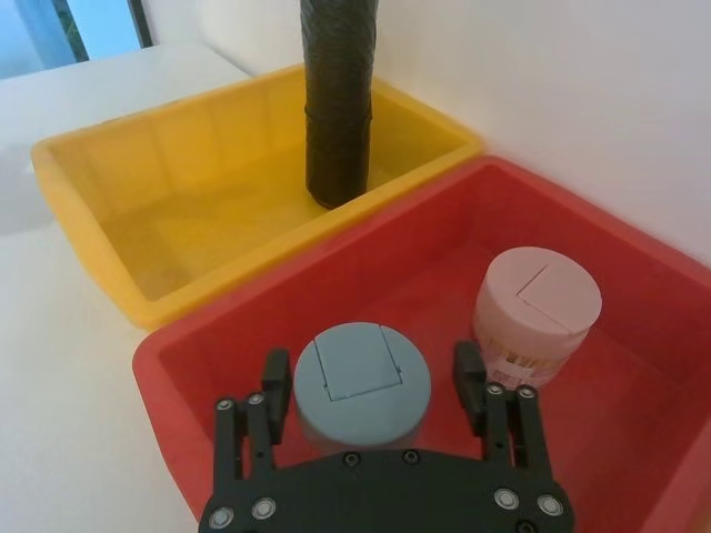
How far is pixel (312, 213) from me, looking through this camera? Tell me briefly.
Maybe 34.3cm.
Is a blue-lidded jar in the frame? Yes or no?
yes
